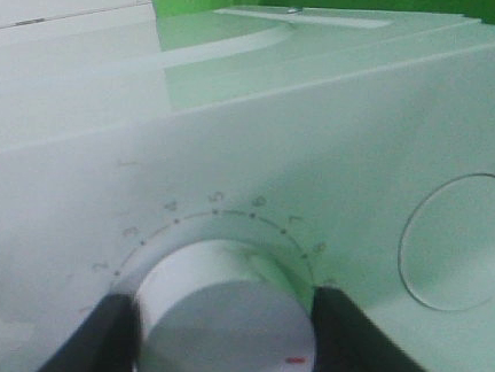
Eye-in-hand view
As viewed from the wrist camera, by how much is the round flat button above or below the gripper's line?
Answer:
up by 0.014 m
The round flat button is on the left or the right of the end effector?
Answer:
right
